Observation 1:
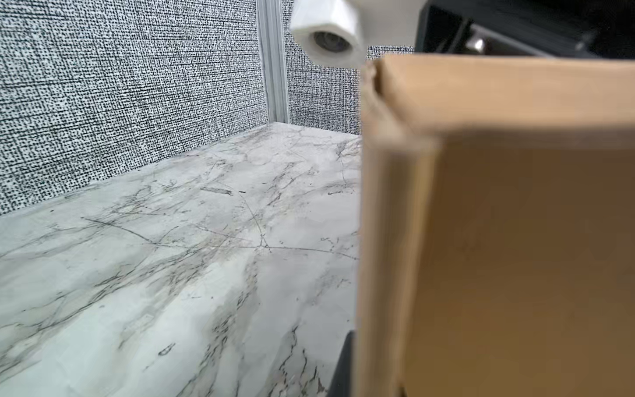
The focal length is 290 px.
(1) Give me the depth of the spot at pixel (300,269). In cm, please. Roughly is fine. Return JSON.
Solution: {"value_cm": 23}
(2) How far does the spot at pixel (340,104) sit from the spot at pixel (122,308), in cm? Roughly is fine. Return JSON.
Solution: {"value_cm": 50}
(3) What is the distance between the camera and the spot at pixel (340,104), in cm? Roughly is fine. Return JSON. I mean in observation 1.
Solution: {"value_cm": 61}
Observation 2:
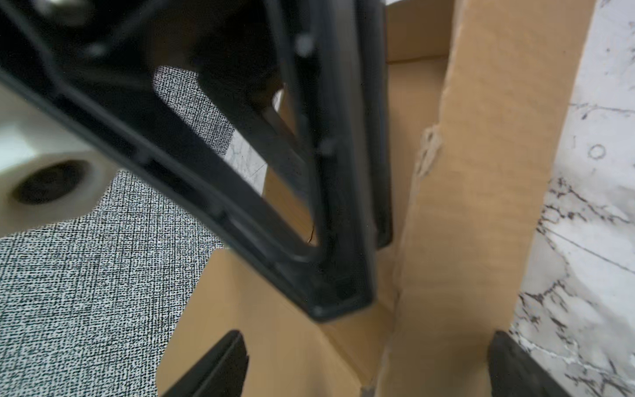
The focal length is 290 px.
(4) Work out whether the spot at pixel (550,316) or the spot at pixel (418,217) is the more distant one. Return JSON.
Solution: {"value": "spot at pixel (550,316)"}
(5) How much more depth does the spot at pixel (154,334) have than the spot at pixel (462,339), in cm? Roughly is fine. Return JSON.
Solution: {"value_cm": 34}
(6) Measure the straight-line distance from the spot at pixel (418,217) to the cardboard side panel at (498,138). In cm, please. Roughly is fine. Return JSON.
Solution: {"value_cm": 3}
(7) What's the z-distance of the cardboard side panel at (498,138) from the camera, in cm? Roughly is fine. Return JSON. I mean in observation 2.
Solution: {"value_cm": 7}
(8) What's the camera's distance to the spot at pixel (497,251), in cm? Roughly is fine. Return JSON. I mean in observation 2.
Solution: {"value_cm": 8}
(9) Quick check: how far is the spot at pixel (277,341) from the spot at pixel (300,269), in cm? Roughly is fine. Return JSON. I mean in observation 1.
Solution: {"value_cm": 6}
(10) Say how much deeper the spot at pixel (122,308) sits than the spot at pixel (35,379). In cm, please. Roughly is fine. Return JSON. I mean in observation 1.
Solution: {"value_cm": 4}
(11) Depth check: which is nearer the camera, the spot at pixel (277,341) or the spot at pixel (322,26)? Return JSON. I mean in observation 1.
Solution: {"value": "spot at pixel (322,26)"}
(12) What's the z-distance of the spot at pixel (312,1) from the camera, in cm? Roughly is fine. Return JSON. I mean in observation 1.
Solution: {"value_cm": 12}
